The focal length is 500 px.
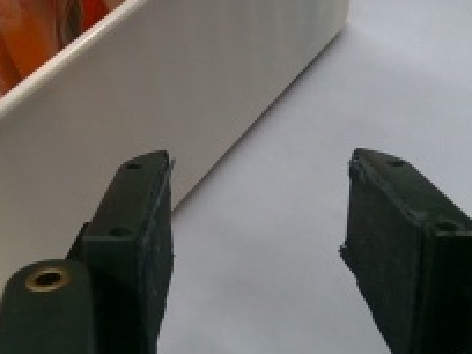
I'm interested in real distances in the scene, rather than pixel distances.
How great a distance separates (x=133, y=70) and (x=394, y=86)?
13.1cm

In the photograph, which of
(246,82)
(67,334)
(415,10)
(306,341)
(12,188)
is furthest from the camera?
(415,10)

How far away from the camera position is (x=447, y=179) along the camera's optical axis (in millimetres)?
185

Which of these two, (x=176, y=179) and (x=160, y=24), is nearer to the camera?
(x=160, y=24)

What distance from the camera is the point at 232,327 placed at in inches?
6.33

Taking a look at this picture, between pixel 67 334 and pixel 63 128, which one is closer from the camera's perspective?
pixel 67 334

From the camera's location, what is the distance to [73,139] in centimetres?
12.0

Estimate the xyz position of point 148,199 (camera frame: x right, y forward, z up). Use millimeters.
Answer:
(-14, 82, -4)

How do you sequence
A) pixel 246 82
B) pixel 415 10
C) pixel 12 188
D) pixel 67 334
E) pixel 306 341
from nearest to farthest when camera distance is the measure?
pixel 67 334, pixel 12 188, pixel 306 341, pixel 246 82, pixel 415 10

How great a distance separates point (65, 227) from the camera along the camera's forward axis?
12.2cm

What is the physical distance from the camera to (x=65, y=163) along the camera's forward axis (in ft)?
0.40

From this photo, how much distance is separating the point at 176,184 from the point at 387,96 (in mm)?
100

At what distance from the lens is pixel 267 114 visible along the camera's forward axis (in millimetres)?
214

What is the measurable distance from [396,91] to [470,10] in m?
0.07

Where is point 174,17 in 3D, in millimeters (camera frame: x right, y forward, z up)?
(-16, 129, 42)

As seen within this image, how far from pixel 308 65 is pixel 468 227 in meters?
0.17

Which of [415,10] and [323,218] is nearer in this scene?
[323,218]

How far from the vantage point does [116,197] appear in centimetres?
8.2

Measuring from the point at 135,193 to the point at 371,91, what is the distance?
0.16 meters

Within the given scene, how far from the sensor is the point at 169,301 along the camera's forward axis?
0.17 meters

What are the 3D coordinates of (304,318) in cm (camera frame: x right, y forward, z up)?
(2.1, 16.0, -4.4)

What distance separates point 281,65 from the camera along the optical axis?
198 millimetres

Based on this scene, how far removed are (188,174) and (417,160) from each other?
0.09m
